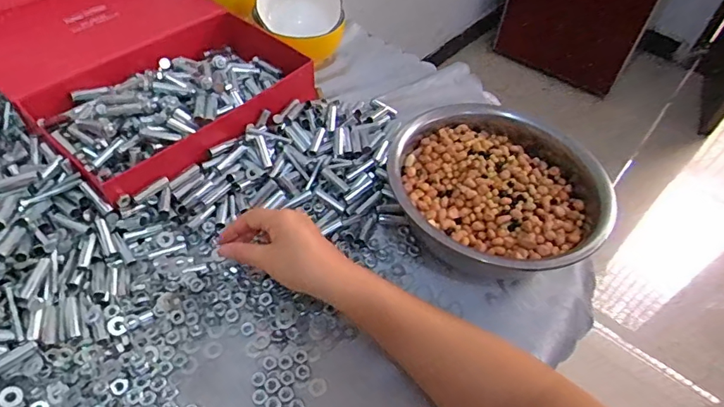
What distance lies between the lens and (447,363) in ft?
1.316

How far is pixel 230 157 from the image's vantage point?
0.561 metres

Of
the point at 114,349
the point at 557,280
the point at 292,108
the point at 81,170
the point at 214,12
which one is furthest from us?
the point at 214,12

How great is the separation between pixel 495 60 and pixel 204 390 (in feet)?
6.908

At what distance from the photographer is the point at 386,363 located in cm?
45.1

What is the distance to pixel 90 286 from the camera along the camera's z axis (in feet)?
1.516

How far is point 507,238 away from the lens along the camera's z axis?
491mm

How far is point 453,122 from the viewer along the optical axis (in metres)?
0.598

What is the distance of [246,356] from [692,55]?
2.451 metres

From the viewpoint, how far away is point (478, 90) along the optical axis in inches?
29.35

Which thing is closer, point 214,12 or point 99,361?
point 99,361

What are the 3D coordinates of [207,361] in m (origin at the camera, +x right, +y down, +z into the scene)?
(-0.140, 0.144, 0.441)

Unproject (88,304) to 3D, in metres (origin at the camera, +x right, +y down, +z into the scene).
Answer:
(-0.255, 0.094, 0.452)

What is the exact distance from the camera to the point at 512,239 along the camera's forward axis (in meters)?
0.489

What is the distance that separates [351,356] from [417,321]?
84 millimetres

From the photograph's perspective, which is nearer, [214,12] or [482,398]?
[482,398]

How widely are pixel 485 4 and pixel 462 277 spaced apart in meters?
1.640

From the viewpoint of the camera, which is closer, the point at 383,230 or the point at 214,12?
the point at 383,230

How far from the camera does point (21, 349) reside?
418 mm

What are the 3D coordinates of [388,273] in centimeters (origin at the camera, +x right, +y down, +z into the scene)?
(2.8, 7.4, 51.4)

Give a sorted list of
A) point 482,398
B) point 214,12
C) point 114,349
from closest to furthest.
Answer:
point 482,398
point 114,349
point 214,12

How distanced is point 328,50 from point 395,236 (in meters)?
0.338

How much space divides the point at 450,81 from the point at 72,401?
23.71 inches
